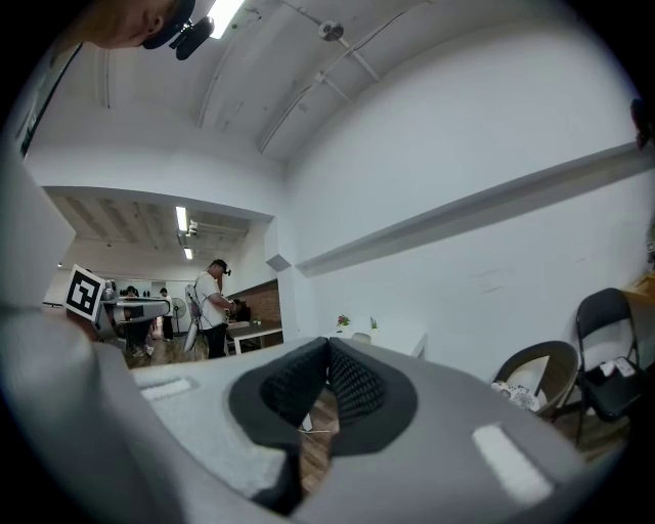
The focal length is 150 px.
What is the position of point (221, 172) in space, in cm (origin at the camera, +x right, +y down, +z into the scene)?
(-131.8, -108.9, 152.8)

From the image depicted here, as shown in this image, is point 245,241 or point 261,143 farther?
point 245,241

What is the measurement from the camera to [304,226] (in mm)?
1720

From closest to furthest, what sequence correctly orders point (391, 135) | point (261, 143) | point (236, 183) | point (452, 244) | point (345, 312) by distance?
1. point (452, 244)
2. point (391, 135)
3. point (345, 312)
4. point (236, 183)
5. point (261, 143)

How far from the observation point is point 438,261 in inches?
35.32

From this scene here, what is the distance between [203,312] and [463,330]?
8.942ft

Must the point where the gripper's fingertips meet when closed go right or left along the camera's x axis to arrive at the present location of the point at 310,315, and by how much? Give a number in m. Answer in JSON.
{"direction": "left", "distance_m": 0.206}

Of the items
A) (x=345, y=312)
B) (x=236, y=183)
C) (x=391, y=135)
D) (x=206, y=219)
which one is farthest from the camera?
(x=206, y=219)

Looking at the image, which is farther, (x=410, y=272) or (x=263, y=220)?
(x=263, y=220)

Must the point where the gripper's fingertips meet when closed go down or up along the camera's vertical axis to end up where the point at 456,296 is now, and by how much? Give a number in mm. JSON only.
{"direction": "down", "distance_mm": 171}

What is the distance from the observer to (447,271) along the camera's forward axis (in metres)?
0.849

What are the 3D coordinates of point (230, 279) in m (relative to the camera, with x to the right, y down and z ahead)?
(-3.545, 0.698, 5.040)

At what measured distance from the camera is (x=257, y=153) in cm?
192.4

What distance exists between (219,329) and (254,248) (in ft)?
6.288

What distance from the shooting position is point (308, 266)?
6.188ft

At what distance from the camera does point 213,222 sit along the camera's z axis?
3726 millimetres

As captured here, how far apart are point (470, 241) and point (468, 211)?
19.4 centimetres

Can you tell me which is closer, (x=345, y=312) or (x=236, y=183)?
(x=345, y=312)

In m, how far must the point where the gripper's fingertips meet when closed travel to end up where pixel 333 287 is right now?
1.477

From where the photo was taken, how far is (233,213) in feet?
5.566

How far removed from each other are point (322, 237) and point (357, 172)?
2.221ft

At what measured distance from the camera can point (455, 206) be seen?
76.8cm

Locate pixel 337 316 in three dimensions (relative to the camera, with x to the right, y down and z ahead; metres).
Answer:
(0.087, 0.565, 1.500)

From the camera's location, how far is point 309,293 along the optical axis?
6.037 ft

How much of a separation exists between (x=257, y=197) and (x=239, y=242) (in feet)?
9.903

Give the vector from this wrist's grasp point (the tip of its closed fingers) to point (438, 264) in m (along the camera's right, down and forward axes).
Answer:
(0.734, -0.028, 0.790)

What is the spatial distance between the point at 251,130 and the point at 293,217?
1.535 meters
